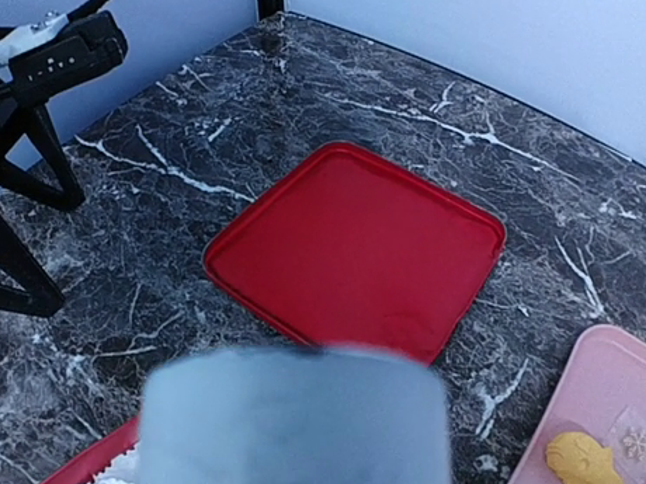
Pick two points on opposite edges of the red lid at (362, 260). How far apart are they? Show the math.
Real size ≈ 19.0 cm
Edge pixels: (252, 203), (464, 314)
Size in pixels = √((464 - 252)² + (314 - 203)²) = 239 px
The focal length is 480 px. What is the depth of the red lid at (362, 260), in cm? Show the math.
Distance = focal length × real size / size in pixels = 480 × 19.0 / 239 = 38.2 cm
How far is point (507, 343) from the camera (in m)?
0.31
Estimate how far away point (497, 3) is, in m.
0.46
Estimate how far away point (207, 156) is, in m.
0.45
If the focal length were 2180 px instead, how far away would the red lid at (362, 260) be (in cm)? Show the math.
Distance = focal length × real size / size in pixels = 2180 × 19.0 / 239 = 173.3 cm
